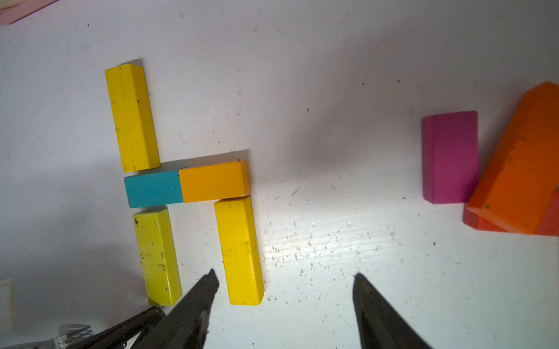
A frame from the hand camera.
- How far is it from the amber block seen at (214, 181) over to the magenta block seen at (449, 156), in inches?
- 7.0 inches
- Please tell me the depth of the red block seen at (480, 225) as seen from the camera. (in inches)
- 5.4 inches
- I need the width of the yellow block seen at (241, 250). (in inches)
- 1.3 inches
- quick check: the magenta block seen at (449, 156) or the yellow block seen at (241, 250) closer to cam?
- the magenta block
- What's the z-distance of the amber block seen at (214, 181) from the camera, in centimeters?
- 16.9 centimeters
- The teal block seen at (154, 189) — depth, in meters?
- 0.180 meters
